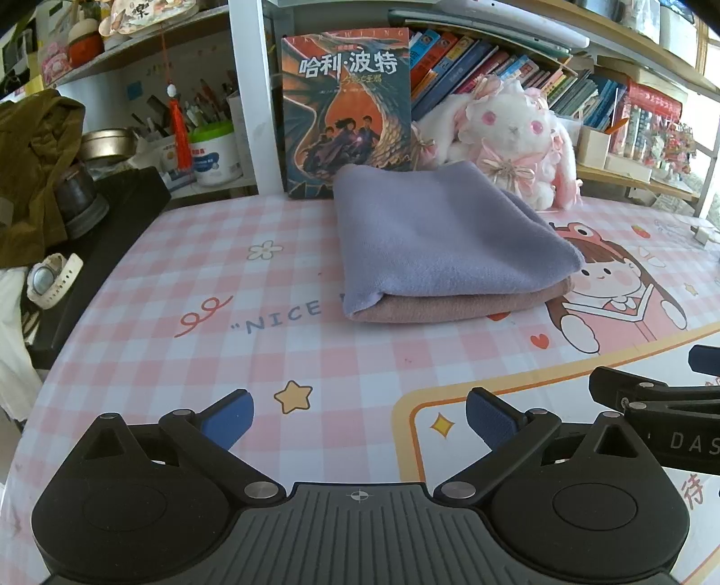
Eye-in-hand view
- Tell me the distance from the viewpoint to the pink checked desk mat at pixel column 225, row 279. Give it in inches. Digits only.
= 12.2
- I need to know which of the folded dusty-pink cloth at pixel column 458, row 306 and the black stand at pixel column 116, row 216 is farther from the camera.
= black stand
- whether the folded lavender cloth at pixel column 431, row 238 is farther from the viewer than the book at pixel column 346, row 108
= no
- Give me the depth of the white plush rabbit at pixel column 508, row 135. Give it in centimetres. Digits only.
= 34.5
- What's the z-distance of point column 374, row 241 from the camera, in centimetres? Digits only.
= 24.0
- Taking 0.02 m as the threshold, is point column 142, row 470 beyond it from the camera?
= yes
